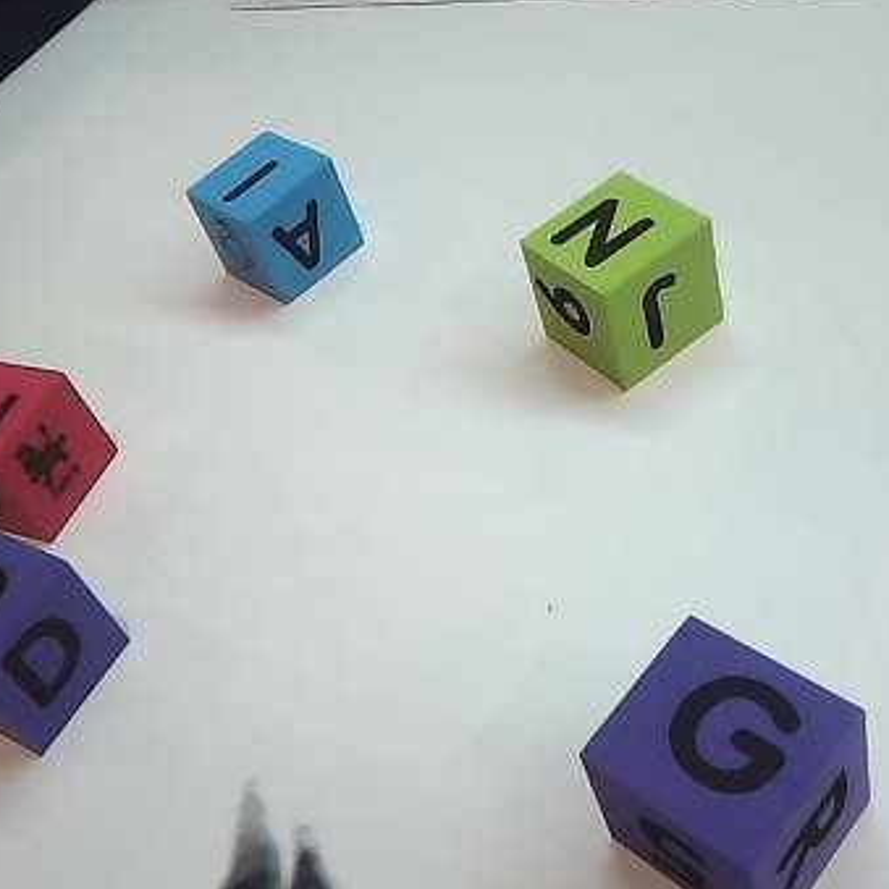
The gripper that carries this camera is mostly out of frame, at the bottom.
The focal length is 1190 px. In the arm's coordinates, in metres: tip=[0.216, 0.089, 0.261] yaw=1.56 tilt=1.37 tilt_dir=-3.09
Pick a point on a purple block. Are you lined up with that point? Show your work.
Purple block: pixel (725, 764)
Spot straight below the gripper: below the picture
Gap right in the picture: about 0.034 m
Gap up in the picture: about 0.109 m
Picture right, in the arm's axes = (cos(yaw), sin(yaw)) = (cos(1.56), sin(1.56)) = (0.011, 1.000)
Picture up, in the arm's axes = (-sin(yaw), cos(yaw)) = (-1.000, 0.011)
Move = gap right * picture right + gap up * picture up = 0.034 * (0.011, 1.000) + 0.109 * (-1.000, 0.011) = (-0.109, 0.035) m
New position = tip + move = (0.216, 0.089) + (-0.109, 0.035) = (0.107, 0.124) m
Length of the move = sqrt((-0.109)^2 + 0.035^2) = 0.114 m
Lined up (within 0.02 m)? 0.114 >= 0.02, so no
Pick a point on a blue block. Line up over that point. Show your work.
Blue block: pixel (276, 213)
Spot straight below the gripper: below the picture
Gap right in the picture: about -0.110 m
Gap up in the picture: about 0.391 m
Picture right, in the arm's axes = (cos(yaw), sin(yaw)) = (cos(1.56), sin(1.56)) = (0.011, 1.000)
Picture up, in the arm's axes = (-sin(yaw), cos(yaw)) = (-1.000, 0.011)
Move = gap right * picture right + gap up * picture up = -0.110 * (0.011, 1.000) + 0.391 * (-1.000, 0.011) = (-0.392, -0.106) m
New position = tip + move = (0.216, 0.089) + (-0.392, -0.106) = (-0.176, -0.017) m
Length of the move = sqrt((-0.392)^2 + (-0.106)^2) = 0.406 m
Lined up to begin with (within 0.02 m)? 0.406 >= 0.02, so no
